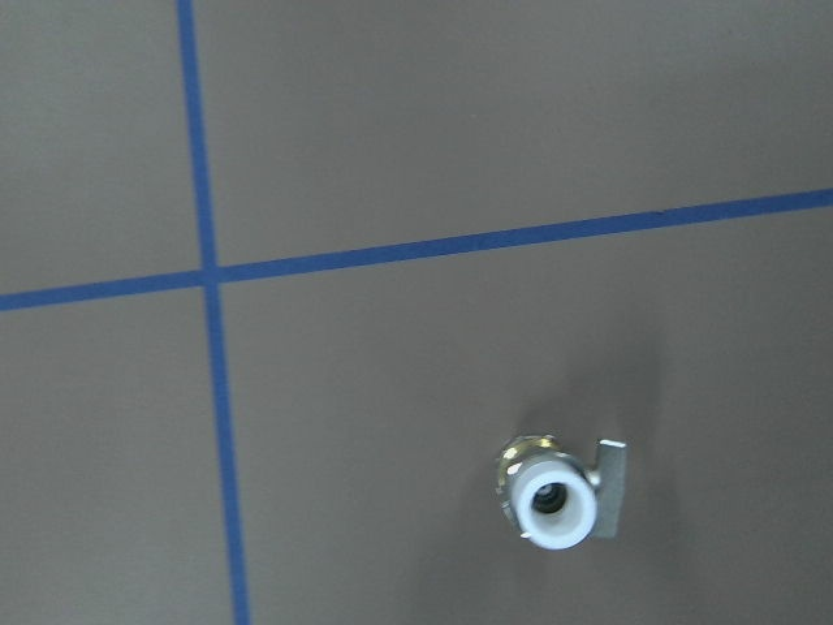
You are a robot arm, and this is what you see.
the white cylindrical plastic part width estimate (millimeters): 38
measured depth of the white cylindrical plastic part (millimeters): 303
